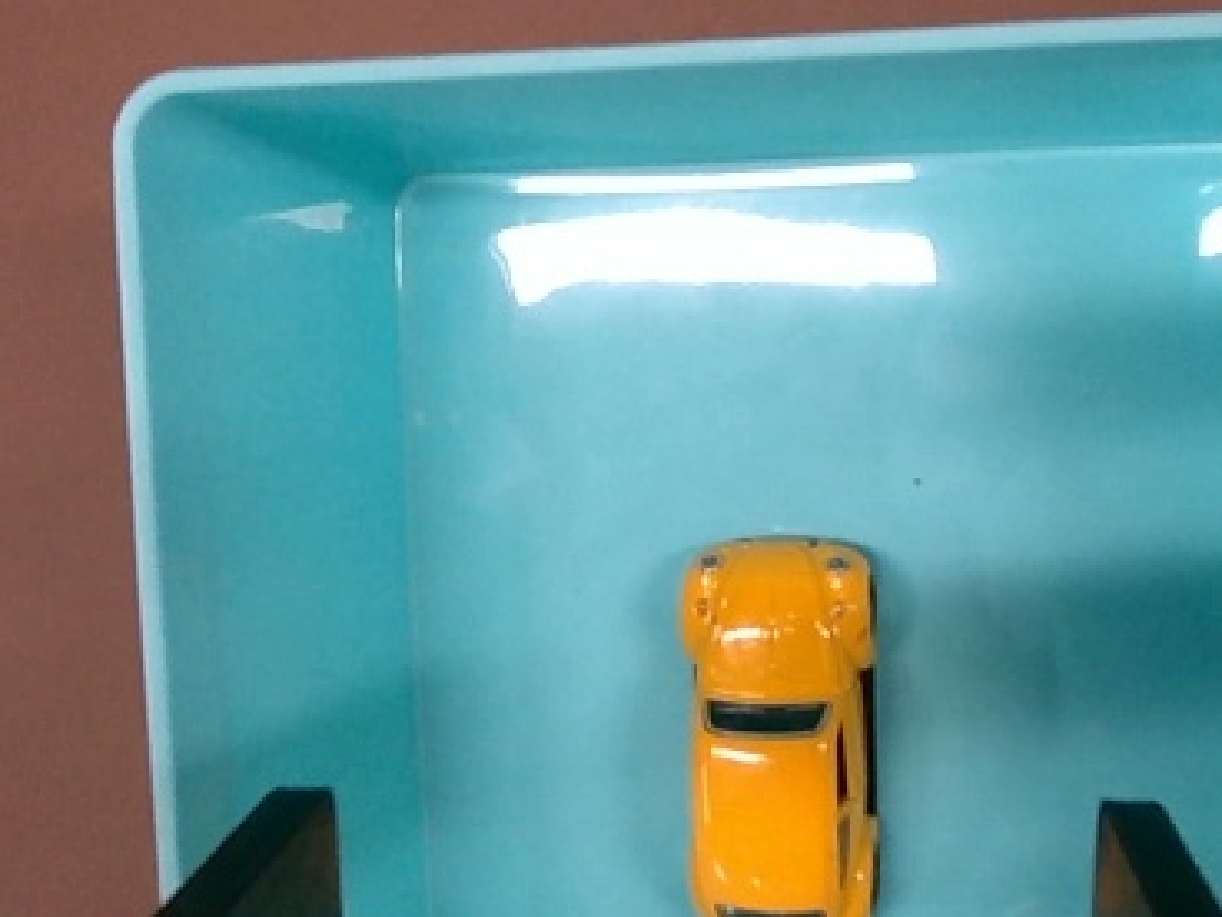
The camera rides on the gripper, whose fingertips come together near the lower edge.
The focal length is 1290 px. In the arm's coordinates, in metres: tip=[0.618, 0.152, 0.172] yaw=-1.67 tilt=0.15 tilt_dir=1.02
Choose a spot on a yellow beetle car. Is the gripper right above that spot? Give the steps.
Yellow beetle car: at (772, 606)
Where the gripper would land: (838, 638)
Offset right in the picture ≈ -0.015 m
Offset up in the picture ≈ 0.008 m
Picture right, in the arm's axes = (cos(yaw), sin(yaw)) = (cos(-1.67), sin(-1.67)) = (-0.099, -0.995)
Picture up, in the arm's axes = (-sin(yaw), cos(yaw)) = (0.995, -0.099)
Move = offset right * picture right + offset up * picture up = -0.015 * (-0.099, -0.995) + 0.008 * (0.995, -0.099) = (0.009, 0.014) m
New position = tip + move = (0.618, 0.152) + (0.009, 0.014) = (0.627, 0.166) m
Distance to move = sqrt(0.009^2 + 0.014^2) = 0.017 m
Lined up (within 0.02 m)? 0.017 < 0.02, so yes
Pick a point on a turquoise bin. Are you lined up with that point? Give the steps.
Turquoise bin: at (1050, 313)
Where the gripper would land: (838, 638)
Offset right in the picture ≈ 0.052 m
Offset up in the picture ≈ 0.075 m
Picture right, in the arm's axes = (cos(yaw), sin(yaw)) = (cos(-1.67), sin(-1.67)) = (-0.099, -0.995)
Picture up, in the arm's axes = (-sin(yaw), cos(yaw)) = (0.995, -0.099)
Move = offset right * picture right + offset up * picture up = 0.052 * (-0.099, -0.995) + 0.075 * (0.995, -0.099) = (0.069, -0.059) m
New position = tip + move = (0.618, 0.152) + (0.069, -0.059) = (0.687, 0.093) m
Distance to move = sqrt(0.069^2 + (-0.059)^2) = 0.091 m
Lined up (within 0.02 m)? 0.091 >= 0.02, so no
